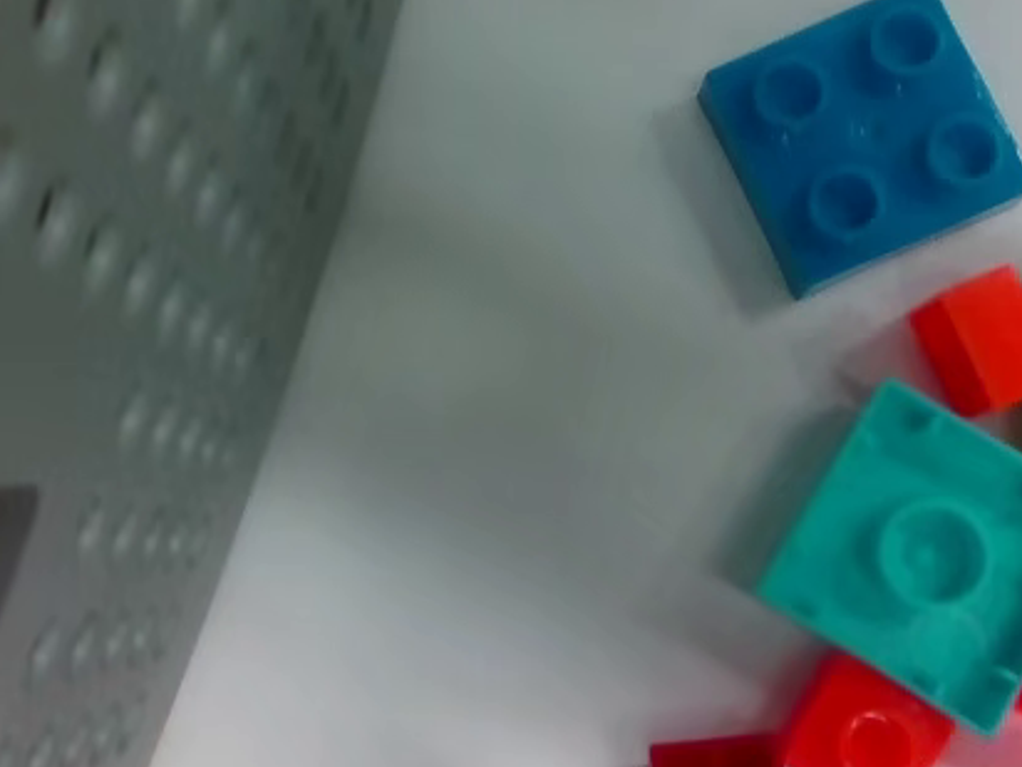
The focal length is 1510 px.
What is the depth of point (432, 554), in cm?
19.6
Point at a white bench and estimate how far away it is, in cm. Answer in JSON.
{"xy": [519, 450], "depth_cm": 19.7}
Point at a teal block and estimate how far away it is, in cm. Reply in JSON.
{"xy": [933, 554], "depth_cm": 18.3}
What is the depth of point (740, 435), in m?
0.195
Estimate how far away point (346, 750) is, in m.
0.193
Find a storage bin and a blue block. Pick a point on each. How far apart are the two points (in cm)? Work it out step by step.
Storage bin: pixel (48, 197), depth: about 9.4 cm
Blue block: pixel (866, 130), depth: about 19.0 cm
Offset across the image: about 8.3 cm
Depth offset = 19.0 - 9.4 = 9.6 cm
Total distance = sqrt(offset across the image^2 + depth offset^2) = sqrt(8.3^2 + 9.6^2) = 12.7 cm
